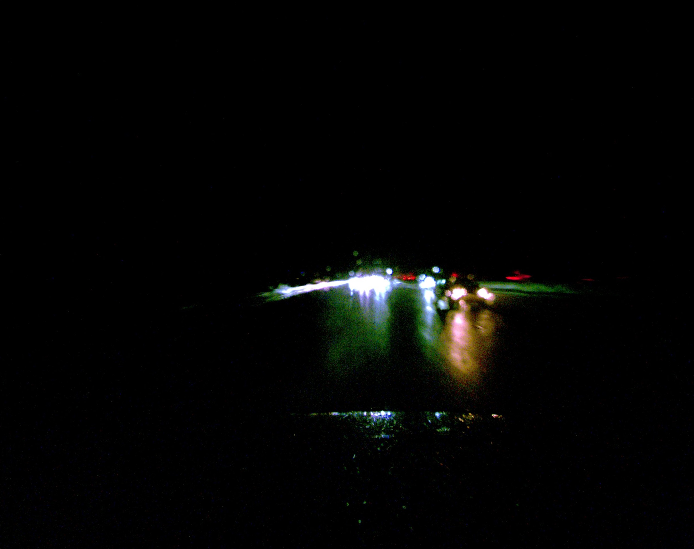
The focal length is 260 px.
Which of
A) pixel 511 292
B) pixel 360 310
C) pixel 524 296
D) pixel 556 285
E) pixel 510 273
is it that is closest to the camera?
pixel 360 310

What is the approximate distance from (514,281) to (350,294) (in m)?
14.6

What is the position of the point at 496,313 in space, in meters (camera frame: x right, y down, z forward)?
(6.28, 1.65, 10.73)

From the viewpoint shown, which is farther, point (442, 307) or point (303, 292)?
point (303, 292)

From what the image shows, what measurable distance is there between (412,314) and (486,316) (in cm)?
289

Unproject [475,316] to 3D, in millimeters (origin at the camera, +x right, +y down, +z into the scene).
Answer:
(5024, 1653, 10015)

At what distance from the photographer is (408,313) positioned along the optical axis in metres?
11.6

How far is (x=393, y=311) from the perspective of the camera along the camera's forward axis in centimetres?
1260

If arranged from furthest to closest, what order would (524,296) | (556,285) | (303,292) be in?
(303,292) → (524,296) → (556,285)

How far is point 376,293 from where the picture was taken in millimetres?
26960

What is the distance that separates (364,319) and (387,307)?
155 inches

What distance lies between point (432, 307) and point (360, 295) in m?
11.1

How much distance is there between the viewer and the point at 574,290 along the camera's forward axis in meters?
14.7

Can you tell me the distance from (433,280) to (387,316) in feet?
22.2

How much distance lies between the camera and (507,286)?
21019 millimetres

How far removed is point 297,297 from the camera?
2300cm

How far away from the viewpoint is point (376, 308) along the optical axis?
1380 cm

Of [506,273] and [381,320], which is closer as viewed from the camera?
[381,320]

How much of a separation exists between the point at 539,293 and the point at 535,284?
869 mm

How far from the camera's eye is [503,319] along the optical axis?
933cm

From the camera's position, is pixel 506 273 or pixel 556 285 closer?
pixel 556 285

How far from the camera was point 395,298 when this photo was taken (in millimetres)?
19389

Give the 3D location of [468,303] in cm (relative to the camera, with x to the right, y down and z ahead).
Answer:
(691, 167, 1452)
